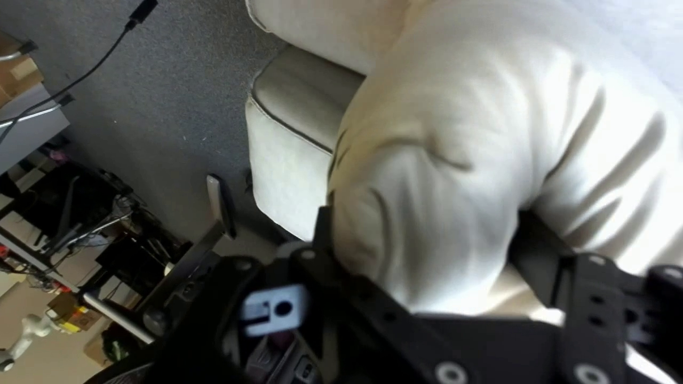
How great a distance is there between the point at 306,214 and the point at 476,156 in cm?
38.4

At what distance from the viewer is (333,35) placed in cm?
36.8

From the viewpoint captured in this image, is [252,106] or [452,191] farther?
[252,106]

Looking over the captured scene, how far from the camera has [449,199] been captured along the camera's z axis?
133 millimetres

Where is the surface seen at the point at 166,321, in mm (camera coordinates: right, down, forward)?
(-498, 363, 1092)

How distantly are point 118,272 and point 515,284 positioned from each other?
9.004ft

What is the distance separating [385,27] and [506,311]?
26.0 centimetres

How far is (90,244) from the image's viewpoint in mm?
2360

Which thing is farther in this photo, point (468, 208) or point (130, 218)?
point (130, 218)

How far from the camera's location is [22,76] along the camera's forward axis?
157.8cm

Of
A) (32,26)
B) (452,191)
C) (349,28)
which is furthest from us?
(32,26)

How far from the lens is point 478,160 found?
0.134 m

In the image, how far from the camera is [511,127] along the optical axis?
13.8 cm

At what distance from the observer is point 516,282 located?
16.1 centimetres

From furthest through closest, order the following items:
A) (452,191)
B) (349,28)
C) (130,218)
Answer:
(130,218), (349,28), (452,191)

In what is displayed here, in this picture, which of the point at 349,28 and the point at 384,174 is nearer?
the point at 384,174

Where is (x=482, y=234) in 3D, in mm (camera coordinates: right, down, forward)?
(48, 15, 136)

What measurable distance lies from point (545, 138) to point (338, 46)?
276mm

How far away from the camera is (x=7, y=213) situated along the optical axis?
2.199m

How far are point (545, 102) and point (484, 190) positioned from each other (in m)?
0.040

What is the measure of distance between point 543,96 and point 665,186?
0.053 meters

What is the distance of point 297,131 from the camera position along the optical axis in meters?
0.384

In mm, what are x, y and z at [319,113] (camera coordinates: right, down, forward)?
(-24, -76, 376)
